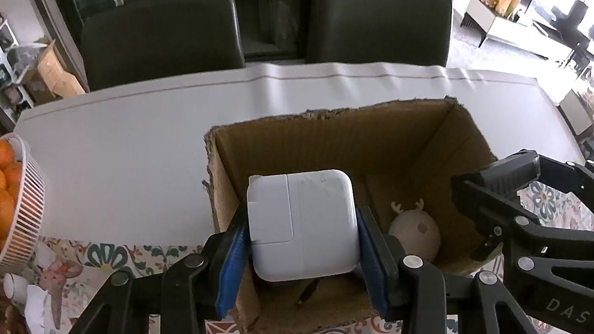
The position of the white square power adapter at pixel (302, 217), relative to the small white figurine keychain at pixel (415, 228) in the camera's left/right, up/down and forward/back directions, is 13 centimeters to the left, 6 centimeters up and 16 centimeters back.
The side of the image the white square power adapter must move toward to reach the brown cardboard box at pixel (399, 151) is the right.
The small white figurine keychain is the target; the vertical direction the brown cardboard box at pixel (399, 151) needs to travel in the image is down.
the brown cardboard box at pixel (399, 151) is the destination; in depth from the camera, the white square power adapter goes farther
